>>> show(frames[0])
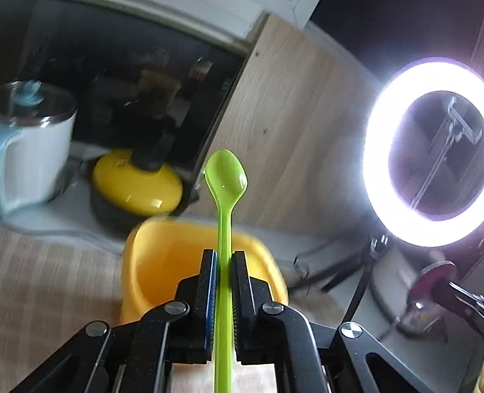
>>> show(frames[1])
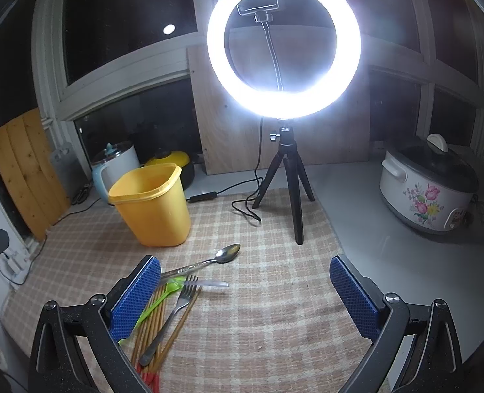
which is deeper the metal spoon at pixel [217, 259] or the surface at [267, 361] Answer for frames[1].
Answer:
metal spoon at pixel [217, 259]
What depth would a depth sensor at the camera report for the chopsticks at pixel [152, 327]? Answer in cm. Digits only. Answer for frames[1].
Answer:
24.1
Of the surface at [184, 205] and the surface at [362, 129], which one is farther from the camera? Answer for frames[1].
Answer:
surface at [362, 129]
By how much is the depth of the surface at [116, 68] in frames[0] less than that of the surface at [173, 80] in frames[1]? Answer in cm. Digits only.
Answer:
15.7
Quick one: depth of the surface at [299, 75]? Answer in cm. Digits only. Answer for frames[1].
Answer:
47.9
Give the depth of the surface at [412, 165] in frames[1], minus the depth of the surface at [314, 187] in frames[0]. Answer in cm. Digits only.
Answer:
-31.4
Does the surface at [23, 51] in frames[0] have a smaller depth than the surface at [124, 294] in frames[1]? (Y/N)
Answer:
N
